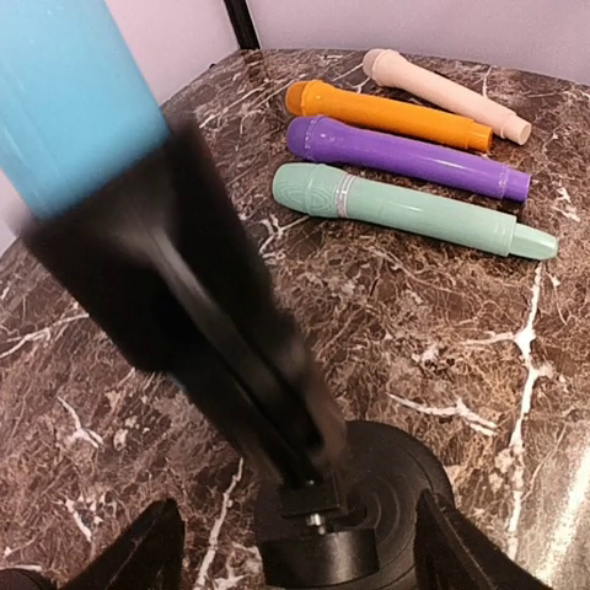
> Compute the x-y correction (tool frame, no approach) needed to point the gripper at the orange microphone located at (x=316, y=97).
1 inch to the right / 4 inches up
> How far is the orange microphone located at (x=316, y=97) in front of your fingers, counting only the gripper's forward direction?
~16 inches
